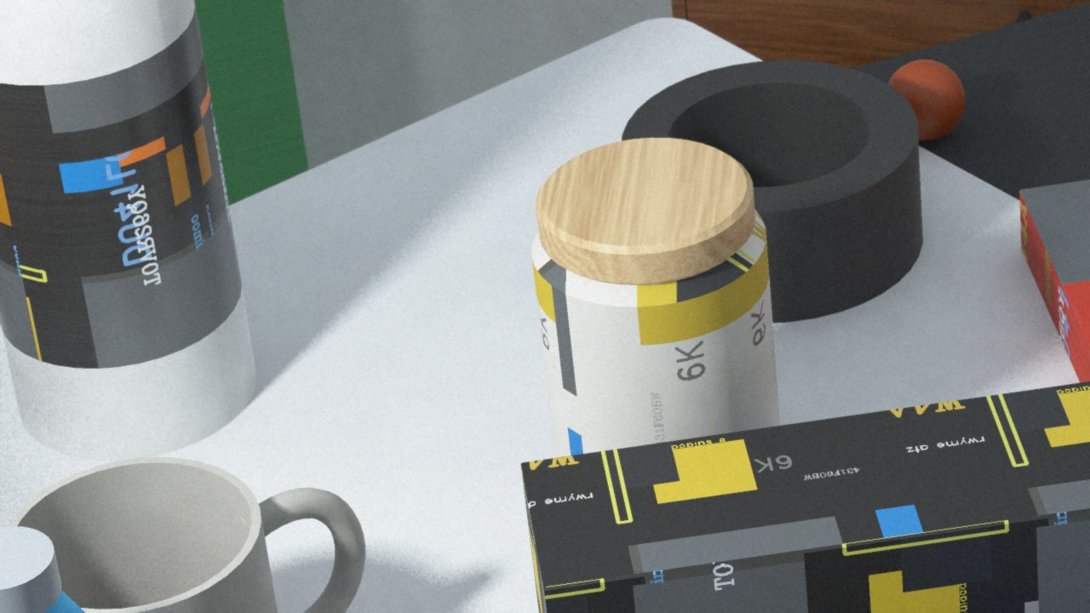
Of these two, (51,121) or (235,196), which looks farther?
(235,196)

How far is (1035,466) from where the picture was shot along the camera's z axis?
45.01 inches

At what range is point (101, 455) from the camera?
1320mm

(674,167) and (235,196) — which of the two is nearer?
(674,167)

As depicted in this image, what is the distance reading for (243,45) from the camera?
2478 millimetres

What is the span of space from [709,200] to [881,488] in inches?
4.72

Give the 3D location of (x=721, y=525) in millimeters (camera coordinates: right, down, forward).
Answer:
(54, 67, 1133)

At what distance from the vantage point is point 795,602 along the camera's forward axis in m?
1.128

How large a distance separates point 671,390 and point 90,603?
0.658ft

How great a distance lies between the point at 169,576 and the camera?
1195mm

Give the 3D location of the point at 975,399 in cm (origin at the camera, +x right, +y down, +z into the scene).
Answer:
(13.7, 3.0, 117.6)

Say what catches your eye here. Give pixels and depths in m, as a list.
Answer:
- ball (931, 96): 1.431 m

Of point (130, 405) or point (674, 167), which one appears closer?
point (674, 167)

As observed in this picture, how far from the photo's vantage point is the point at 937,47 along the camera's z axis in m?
1.513

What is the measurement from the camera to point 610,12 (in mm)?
3034

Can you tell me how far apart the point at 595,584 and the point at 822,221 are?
0.849ft

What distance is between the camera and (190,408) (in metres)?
1.316

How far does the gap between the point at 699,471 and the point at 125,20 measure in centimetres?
25.0
